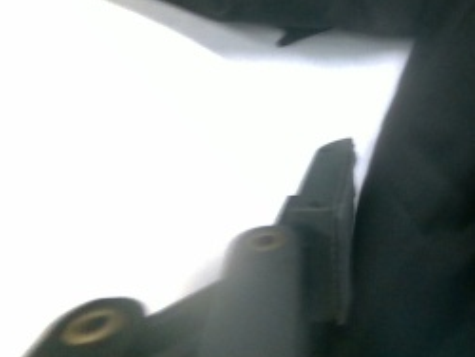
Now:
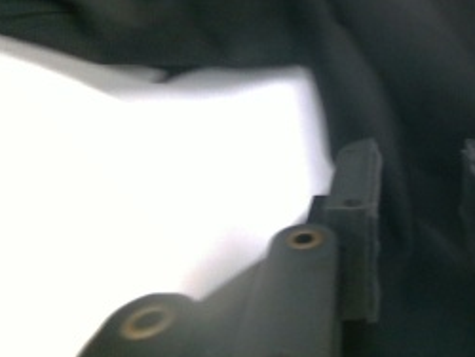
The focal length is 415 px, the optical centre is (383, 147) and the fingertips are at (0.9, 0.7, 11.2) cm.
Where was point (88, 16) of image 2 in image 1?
out of view
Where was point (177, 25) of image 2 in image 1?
out of view
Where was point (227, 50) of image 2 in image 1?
[365, 12]
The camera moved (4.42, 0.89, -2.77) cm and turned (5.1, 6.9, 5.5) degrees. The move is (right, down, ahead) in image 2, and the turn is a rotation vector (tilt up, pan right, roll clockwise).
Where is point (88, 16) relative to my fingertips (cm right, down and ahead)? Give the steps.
Same point in image 1: out of view, so can't triangulate
Depth by eye: about 15.7 cm
Right of the camera = (x - centre x) * depth / focal length = (88 - 383) * 15.7 / 415 = -11.2 cm
Down from the camera = (y - centre y) * depth / focal length = (16 - 147) * 15.7 / 415 = -5.0 cm
Offset = (right, down, depth) - fingertips = (-11.2, -5.0, 15.7) - (0.9, 0.7, 11.2) = (-12.1, -5.7, 4.5) cm
Between the fingers? no
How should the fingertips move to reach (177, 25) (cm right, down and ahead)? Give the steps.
Same point in image 1: out of view, so can't triangulate
Depth by eye: about 16.2 cm
Right of the camera = (x - centre x) * depth / focal length = (177 - 383) * 16.2 / 415 = -8.0 cm
Down from the camera = (y - centre y) * depth / focal length = (25 - 147) * 16.2 / 415 = -4.8 cm
Offset = (right, down, depth) - fingertips = (-8.0, -4.8, 16.2) - (0.9, 0.7, 11.2) = (-8.9, -5.5, 5.0) cm
Between the fingers? no
